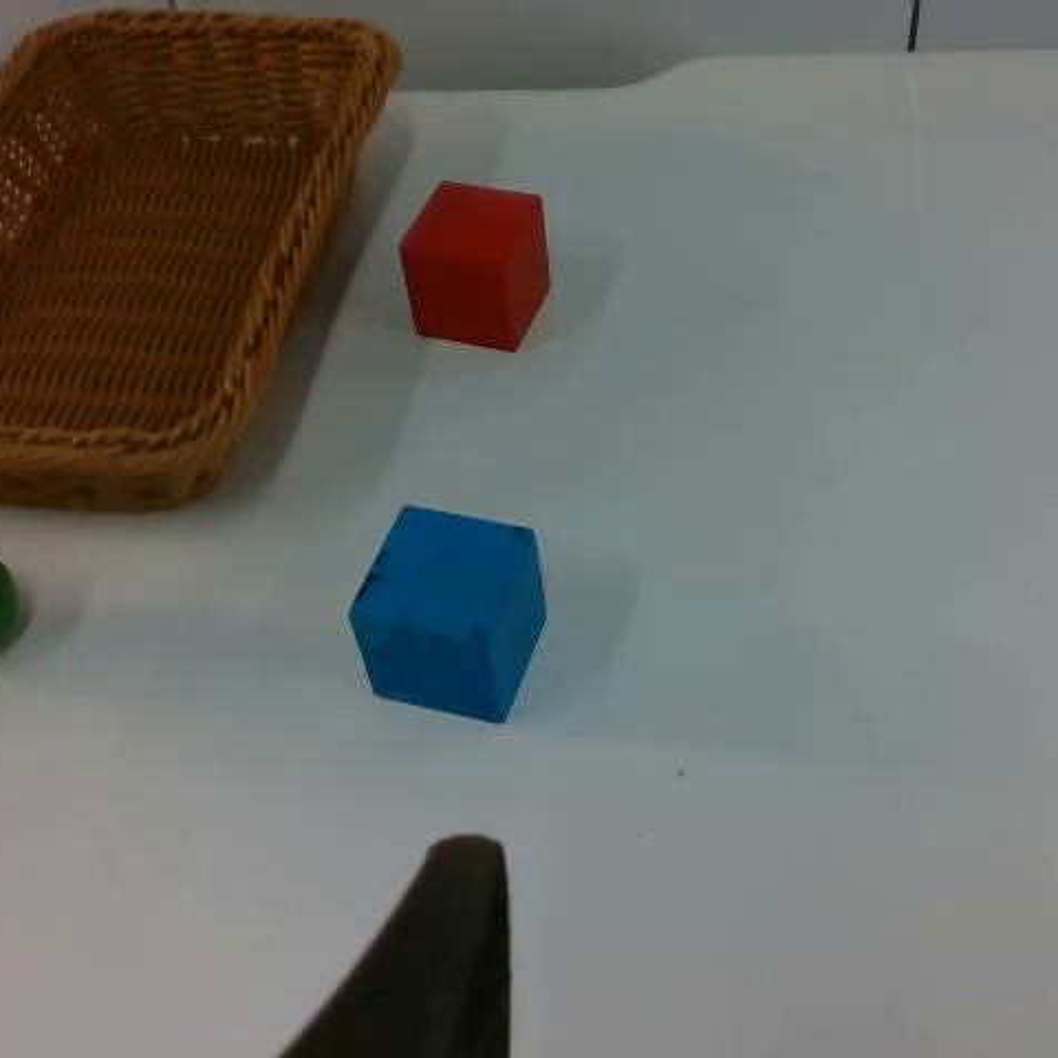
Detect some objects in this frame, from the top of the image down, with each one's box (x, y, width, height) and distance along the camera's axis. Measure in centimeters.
- red cube: [401, 181, 148, 169]; 54.9 cm
- blue cube: [350, 507, 197, 216]; 42.8 cm

